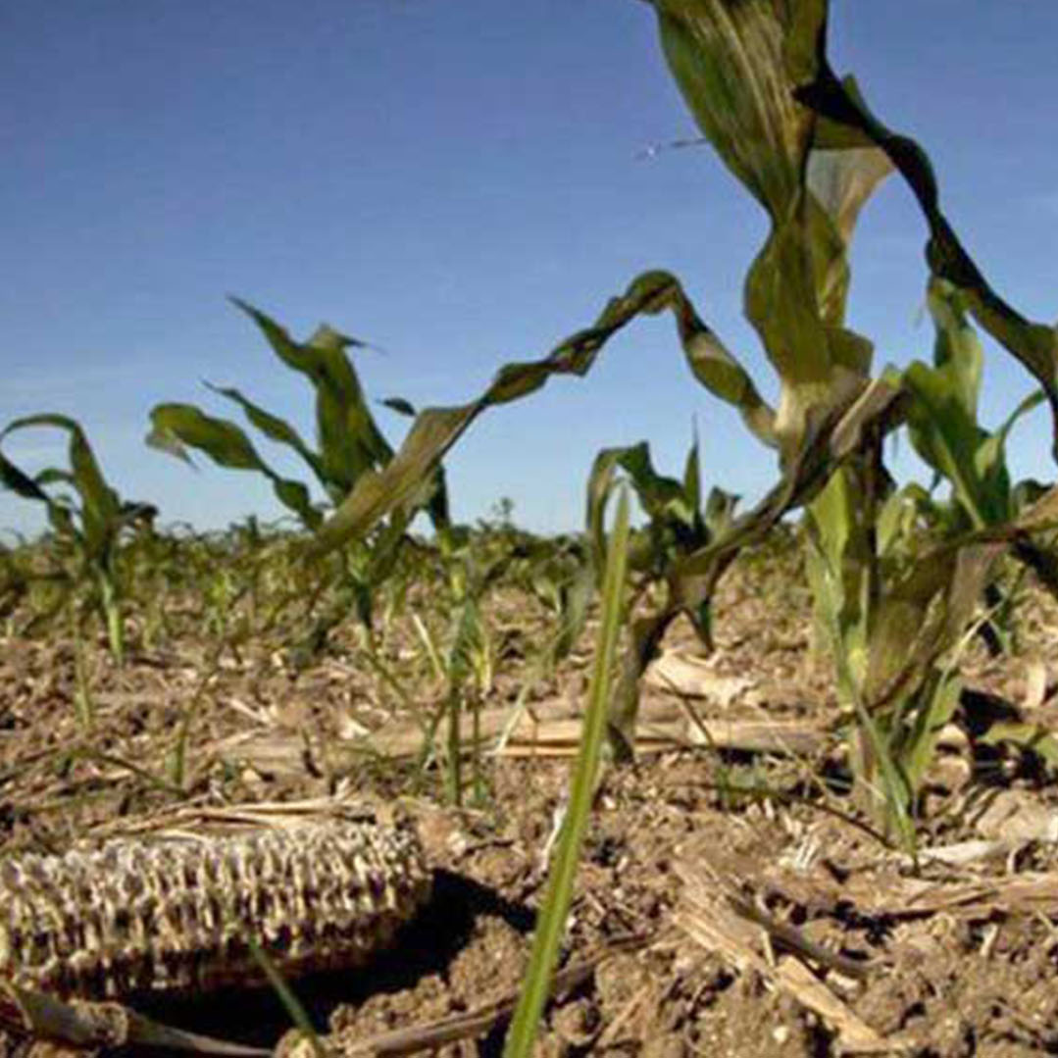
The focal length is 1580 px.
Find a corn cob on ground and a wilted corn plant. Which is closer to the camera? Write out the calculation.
Corn cob on ground: pixel (188, 908), depth ≈ 52.6 cm
Wilted corn plant: pixel (325, 458), depth ≈ 114.1 cm
Depths: 52.6 < 114.1
Closer: corn cob on ground
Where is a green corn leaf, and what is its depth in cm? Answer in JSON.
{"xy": [524, 380], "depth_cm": 69.7}
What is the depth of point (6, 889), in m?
0.521
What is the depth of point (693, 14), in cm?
65.8
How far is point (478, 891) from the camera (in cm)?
61.6
